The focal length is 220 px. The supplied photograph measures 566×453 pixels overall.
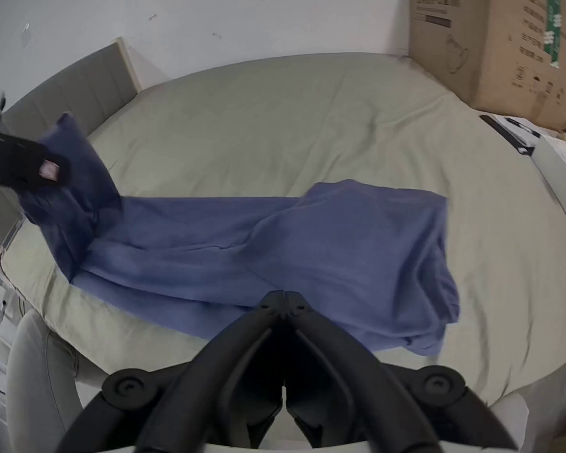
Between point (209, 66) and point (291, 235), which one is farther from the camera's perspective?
point (209, 66)

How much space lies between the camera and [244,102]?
50.9cm

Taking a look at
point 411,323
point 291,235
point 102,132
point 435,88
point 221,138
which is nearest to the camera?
point 411,323

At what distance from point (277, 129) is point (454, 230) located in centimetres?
34.1

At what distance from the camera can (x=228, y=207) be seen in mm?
285

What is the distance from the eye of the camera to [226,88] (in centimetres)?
62.3

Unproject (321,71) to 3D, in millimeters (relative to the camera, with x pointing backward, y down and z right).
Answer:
(-604, -497, 129)

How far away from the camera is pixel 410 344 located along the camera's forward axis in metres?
0.155

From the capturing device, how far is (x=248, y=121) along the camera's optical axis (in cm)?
43.7

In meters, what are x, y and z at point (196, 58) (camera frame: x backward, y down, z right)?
(-0.877, -0.855, -0.453)

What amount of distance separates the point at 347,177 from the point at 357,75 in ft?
1.616

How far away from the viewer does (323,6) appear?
0.632m

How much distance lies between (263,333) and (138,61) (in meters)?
1.497

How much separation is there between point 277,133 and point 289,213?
0.219 m

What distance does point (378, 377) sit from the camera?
52 millimetres

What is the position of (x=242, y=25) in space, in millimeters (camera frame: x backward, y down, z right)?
(-738, -917, -189)

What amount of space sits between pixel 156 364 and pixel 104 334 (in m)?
0.091

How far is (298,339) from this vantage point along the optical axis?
0.079 metres

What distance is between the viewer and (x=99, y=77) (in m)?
0.691

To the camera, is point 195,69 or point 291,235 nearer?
point 291,235

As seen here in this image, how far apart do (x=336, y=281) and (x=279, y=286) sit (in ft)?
0.164

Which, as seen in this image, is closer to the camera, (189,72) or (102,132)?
(102,132)

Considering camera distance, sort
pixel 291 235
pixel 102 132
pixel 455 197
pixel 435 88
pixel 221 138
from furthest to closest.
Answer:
pixel 102 132 > pixel 435 88 > pixel 221 138 > pixel 455 197 > pixel 291 235
